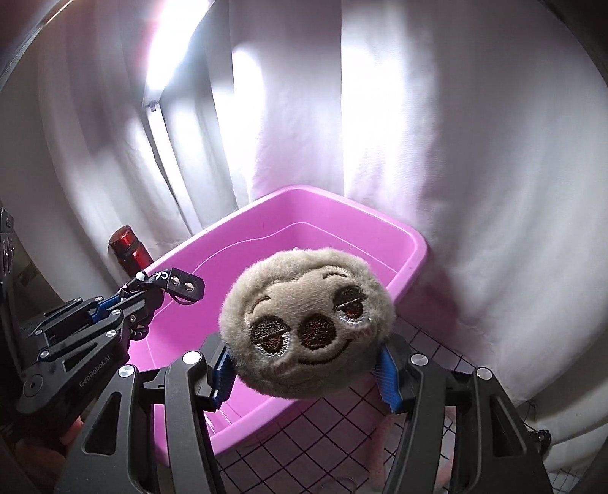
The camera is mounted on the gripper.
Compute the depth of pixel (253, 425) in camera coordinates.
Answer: 13.1 cm.
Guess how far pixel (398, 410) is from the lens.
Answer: 6.1 cm.
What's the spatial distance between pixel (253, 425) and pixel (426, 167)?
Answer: 27.0 cm.
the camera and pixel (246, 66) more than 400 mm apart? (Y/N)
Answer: N.
